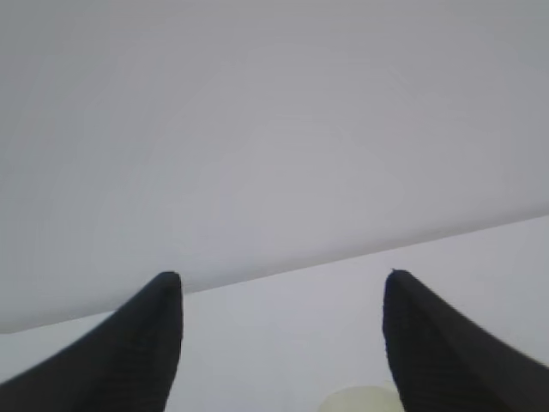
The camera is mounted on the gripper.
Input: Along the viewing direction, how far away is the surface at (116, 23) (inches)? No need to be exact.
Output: 15 in
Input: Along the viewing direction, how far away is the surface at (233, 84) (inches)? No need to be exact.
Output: 17 in
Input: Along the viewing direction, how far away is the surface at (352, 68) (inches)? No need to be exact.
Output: 17 in
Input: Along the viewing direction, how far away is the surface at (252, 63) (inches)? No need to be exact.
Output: 16 in
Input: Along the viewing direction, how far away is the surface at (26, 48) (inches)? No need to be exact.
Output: 15 in
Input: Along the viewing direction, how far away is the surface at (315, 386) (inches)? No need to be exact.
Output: 14 in
